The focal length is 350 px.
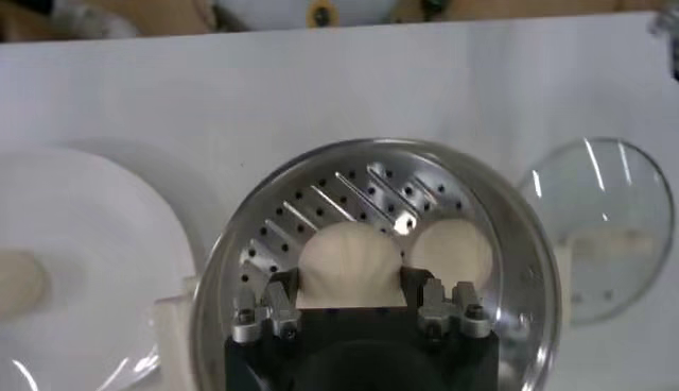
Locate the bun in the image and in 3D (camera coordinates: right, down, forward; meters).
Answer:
(350, 260), at (0.006, 0.038, 0.228)

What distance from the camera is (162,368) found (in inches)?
10.92

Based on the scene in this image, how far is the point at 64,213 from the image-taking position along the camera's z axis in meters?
0.424

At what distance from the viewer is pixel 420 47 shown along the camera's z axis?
0.455 m

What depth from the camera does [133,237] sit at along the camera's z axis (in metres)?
0.438

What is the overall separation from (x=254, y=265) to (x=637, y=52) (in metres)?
0.597

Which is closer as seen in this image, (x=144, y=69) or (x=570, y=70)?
(x=144, y=69)

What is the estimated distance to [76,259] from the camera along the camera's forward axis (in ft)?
1.429

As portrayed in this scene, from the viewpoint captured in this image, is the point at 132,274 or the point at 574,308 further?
the point at 574,308

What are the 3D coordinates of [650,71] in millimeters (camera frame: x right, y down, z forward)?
(449, -189, 503)

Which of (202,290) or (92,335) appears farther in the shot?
(92,335)

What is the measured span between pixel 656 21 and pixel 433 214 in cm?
45.6

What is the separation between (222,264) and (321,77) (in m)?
0.272

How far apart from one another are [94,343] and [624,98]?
0.809 metres

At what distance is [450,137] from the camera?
0.481 metres

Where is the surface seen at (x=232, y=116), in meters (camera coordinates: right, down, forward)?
(-0.137, -0.107, 0.440)

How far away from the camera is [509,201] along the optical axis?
0.283m

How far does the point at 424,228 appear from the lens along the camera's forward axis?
33.2 cm
